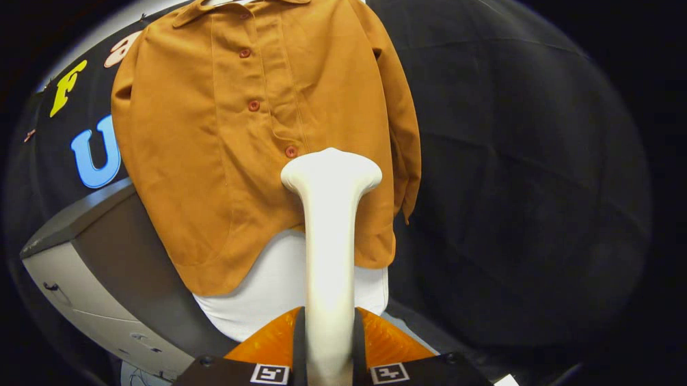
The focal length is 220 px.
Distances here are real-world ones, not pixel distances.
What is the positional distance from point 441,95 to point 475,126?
0.171 meters

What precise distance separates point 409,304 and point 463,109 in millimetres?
938

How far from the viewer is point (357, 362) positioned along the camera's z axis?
69mm

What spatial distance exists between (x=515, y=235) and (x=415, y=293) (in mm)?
580

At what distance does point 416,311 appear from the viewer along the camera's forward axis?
83.1cm

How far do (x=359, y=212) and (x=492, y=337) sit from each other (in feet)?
2.412

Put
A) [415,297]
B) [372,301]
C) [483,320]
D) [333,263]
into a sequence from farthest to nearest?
1. [415,297]
2. [483,320]
3. [372,301]
4. [333,263]

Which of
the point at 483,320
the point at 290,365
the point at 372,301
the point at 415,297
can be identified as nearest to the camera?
the point at 290,365

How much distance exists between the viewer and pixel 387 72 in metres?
0.304

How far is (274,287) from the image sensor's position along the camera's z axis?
309 millimetres

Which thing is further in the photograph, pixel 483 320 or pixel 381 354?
pixel 483 320

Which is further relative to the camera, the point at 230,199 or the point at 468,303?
the point at 468,303

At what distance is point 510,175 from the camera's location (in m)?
0.456

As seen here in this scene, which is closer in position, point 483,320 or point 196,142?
point 196,142

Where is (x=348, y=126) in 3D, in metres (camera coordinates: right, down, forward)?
(0.008, -0.106, 0.299)

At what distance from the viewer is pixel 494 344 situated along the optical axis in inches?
17.95

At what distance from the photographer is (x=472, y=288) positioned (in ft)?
1.941

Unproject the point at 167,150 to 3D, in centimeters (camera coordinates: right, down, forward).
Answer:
(-23.1, -7.3, 22.5)

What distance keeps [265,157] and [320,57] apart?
7.23 inches

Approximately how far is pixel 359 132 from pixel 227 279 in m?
0.309

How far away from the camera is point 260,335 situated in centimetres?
8.9

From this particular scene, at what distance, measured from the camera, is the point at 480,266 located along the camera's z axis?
56.6 cm

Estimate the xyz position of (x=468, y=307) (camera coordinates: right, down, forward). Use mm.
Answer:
(453, 442, 599)
